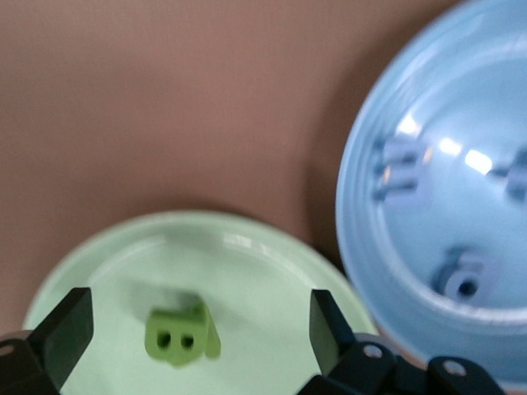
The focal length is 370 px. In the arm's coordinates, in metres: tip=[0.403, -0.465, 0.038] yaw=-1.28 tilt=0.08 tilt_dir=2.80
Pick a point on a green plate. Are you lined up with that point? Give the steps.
Green plate: at (254, 275)
Where the gripper would land: (210, 267)
Error right in the picture ≈ 0.025 m
Error up in the picture ≈ -0.003 m
Picture right, in the arm's axes = (cos(yaw), sin(yaw)) = (cos(-1.28), sin(-1.28)) = (0.287, -0.958)
Picture up, in the arm's axes = (-sin(yaw), cos(yaw)) = (0.958, 0.287)
Move = error right × picture right + error up × picture up = 0.025 × (0.287, -0.958) + (-0.003) × (0.958, 0.287) = (0.004, -0.025) m
Goal = tip + move = (0.403, -0.465) + (0.004, -0.025) = (0.407, -0.490) m
Distance to move = √(0.004² + (-0.025)²) = 0.025 m
Lined up (within 0.02 m)? 0.025 ≥ 0.02, so no
